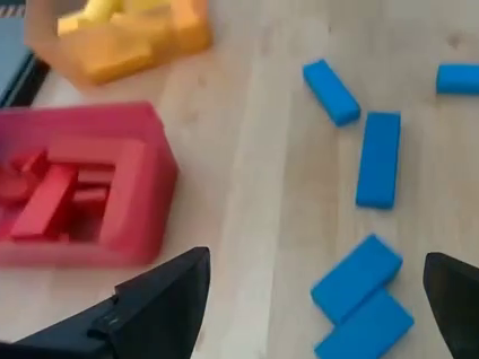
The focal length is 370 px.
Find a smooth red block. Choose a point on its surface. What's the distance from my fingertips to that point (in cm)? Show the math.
Where the fingertips would meet: pixel (322, 270), depth: about 11.0 cm
Smooth red block: pixel (41, 221), depth: about 28.0 cm
Ahead = object depth - fingertip depth = 28.0 - 11.0 = 17.0 cm
Right of the fingertips: about -20.1 cm
Down from the fingertips: about -0.7 cm
Distance = sqrt(ahead^2 + right^2 + down^2) = sqrt(17.0^2 + (-20.1)^2 + (-0.7)^2) = 26.3 cm
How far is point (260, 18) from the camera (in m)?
0.430
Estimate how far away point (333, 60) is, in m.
0.382
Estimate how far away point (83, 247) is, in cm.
24.7
